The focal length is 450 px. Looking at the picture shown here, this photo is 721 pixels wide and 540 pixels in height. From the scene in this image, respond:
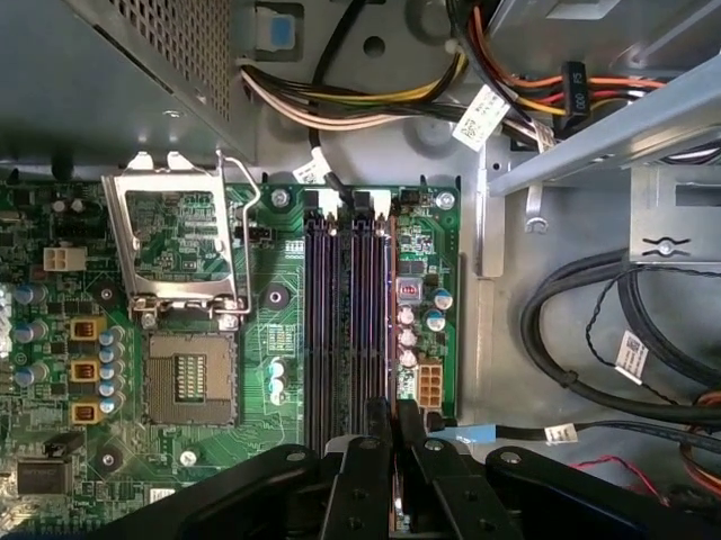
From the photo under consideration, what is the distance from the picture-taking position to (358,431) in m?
0.193

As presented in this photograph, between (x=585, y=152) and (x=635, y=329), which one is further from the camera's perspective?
(x=635, y=329)

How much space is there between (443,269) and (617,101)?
0.101 metres

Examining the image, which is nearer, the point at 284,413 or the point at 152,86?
the point at 152,86

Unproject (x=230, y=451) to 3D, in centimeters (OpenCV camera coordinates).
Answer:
(-5.9, 7.9, 19.9)

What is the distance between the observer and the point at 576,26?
0.480 feet

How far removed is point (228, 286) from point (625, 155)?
15.4cm

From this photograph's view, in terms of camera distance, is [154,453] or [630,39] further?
[154,453]

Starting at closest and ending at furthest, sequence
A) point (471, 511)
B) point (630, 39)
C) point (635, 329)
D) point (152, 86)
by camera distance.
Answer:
point (471, 511) → point (152, 86) → point (630, 39) → point (635, 329)

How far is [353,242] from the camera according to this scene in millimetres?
189

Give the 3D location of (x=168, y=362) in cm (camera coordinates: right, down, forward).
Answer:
(-8.4, 3.8, 19.4)

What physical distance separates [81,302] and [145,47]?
137 mm

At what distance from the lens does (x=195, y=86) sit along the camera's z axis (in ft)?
0.419

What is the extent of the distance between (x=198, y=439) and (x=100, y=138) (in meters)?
0.130

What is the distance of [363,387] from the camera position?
0.630 ft

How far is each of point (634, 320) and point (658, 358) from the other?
2.1 centimetres

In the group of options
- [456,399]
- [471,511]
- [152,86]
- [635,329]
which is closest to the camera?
[471,511]

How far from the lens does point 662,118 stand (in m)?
0.083

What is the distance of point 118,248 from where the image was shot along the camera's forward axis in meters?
0.179

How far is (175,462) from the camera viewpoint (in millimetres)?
199

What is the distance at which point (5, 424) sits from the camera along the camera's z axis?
196 millimetres

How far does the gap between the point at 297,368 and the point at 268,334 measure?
0.78 inches

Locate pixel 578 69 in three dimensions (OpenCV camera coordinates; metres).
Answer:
(0.084, -0.080, 0.171)
